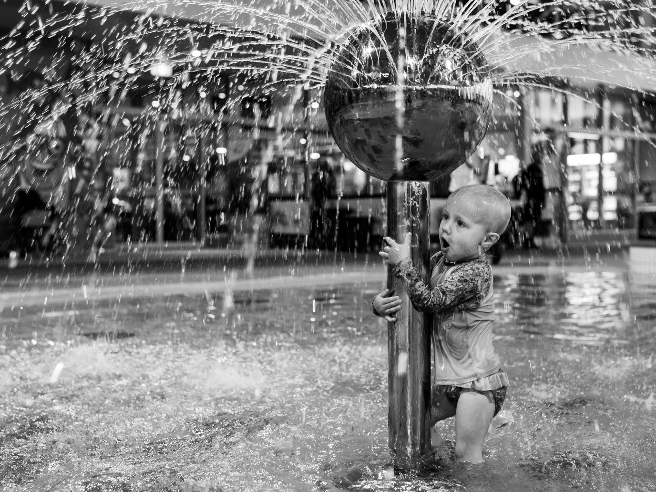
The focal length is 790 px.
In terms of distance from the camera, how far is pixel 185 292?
8.20 metres

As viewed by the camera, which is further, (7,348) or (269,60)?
(269,60)

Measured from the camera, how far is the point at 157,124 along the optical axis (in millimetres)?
15671

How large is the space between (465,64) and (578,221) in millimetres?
19816

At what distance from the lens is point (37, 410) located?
3306mm

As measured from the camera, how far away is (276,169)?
56.8 feet

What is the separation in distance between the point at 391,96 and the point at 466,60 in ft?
0.82

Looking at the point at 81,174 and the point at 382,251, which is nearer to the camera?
the point at 382,251

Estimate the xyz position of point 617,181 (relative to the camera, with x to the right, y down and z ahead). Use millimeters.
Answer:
(7976, -1770, 21478)

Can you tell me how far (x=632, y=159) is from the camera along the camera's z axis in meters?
22.0

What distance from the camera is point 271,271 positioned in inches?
417

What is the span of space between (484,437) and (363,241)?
40.8 feet

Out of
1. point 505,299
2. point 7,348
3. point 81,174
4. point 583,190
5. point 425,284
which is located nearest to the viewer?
point 425,284

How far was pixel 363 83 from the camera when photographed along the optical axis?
216 centimetres

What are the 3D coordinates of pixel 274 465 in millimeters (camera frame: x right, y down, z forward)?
(-165, 682, 2460)

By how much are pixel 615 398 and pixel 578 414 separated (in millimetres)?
370

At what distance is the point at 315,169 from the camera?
16.2m

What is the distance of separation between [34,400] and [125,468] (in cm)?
121

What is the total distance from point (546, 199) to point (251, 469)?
16402mm

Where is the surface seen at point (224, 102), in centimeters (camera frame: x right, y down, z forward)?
(-206, -287, 1608)

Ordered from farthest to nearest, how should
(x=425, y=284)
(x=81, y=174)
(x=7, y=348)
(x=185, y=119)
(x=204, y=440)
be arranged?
(x=185, y=119)
(x=81, y=174)
(x=7, y=348)
(x=204, y=440)
(x=425, y=284)

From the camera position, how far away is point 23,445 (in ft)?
9.15
